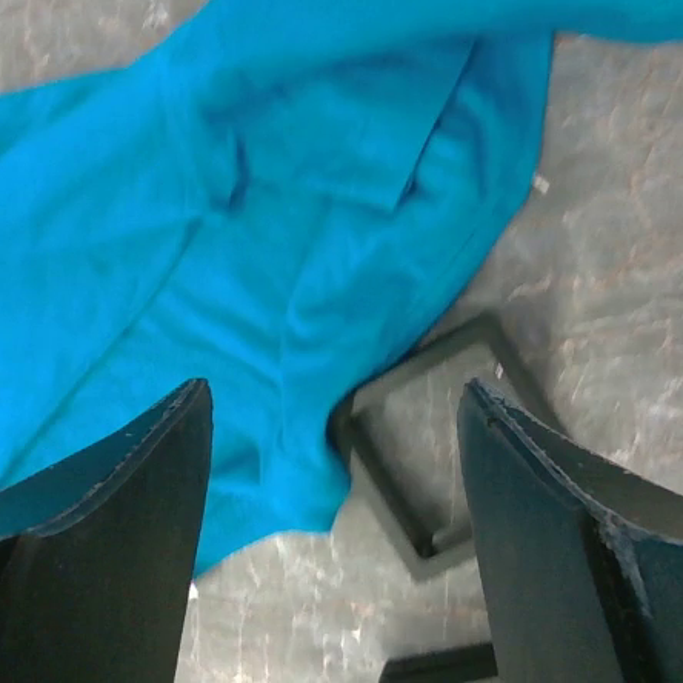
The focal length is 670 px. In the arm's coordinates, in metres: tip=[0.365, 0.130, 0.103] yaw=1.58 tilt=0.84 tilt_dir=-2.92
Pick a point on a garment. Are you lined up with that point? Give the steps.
Garment: pixel (220, 213)
Where the gripper would land if lowered vertically: (388, 348)
Gap right in the picture ≈ -0.062 m
Gap up in the picture ≈ 0.047 m
Picture right, in the arm's axes = (cos(yaw), sin(yaw)) = (cos(1.58), sin(1.58)) = (-0.009, 1.000)
Picture up, in the arm's axes = (-sin(yaw), cos(yaw)) = (-1.000, -0.009)
Move = gap right × picture right + gap up × picture up = -0.062 × (-0.009, 1.000) + 0.047 × (-1.000, -0.009) = (-0.046, -0.062) m
Goal = tip + move = (0.365, 0.130) + (-0.046, -0.062) = (0.319, 0.068) m
Length of the move = √((-0.046)² + (-0.062)²) = 0.077 m
Lined up (within 0.02 m)? 0.077 ≥ 0.02, so no
